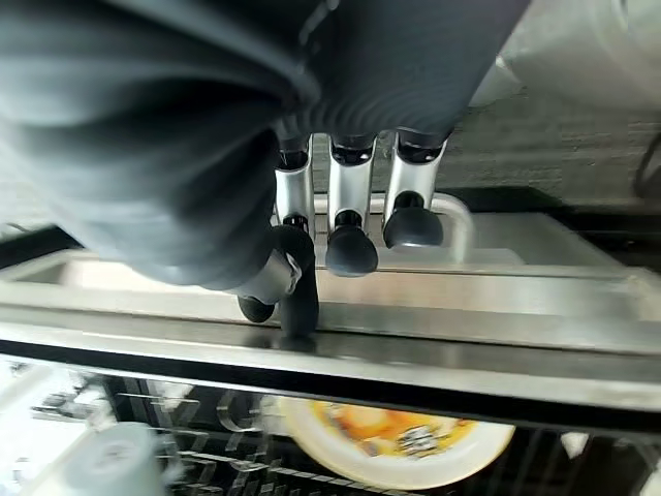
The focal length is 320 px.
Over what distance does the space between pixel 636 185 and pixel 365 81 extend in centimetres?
75.2

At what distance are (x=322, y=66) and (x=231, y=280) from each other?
0.049 meters

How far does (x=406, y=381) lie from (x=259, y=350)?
0.177 ft

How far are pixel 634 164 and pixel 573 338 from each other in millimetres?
661

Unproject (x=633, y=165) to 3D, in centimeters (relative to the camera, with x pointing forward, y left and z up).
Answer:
(54.7, -55.3, 17.8)

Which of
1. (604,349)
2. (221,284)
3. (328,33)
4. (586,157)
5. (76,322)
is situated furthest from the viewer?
(586,157)

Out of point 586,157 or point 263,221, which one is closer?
point 263,221

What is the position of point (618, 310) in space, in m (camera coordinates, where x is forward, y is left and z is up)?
(0.139, -0.132, -0.018)

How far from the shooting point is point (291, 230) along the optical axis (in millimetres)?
119

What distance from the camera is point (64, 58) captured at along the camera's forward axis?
0.036m

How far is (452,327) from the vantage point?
0.125 meters

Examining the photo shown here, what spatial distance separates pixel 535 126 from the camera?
555mm

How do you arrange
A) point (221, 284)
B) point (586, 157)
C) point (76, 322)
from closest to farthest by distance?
point (221, 284) → point (76, 322) → point (586, 157)

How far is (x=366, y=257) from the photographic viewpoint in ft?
0.422

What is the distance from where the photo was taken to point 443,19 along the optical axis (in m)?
0.055

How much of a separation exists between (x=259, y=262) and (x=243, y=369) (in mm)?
63

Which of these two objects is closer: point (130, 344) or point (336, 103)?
point (336, 103)

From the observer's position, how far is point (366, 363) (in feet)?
0.375

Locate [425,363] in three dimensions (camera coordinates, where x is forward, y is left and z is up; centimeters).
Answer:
(11.2, -3.8, -3.3)

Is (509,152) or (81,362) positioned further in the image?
(509,152)

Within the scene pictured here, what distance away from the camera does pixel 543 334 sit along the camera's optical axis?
0.120 metres

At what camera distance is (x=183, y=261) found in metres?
0.063

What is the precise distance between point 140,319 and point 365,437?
0.866 feet
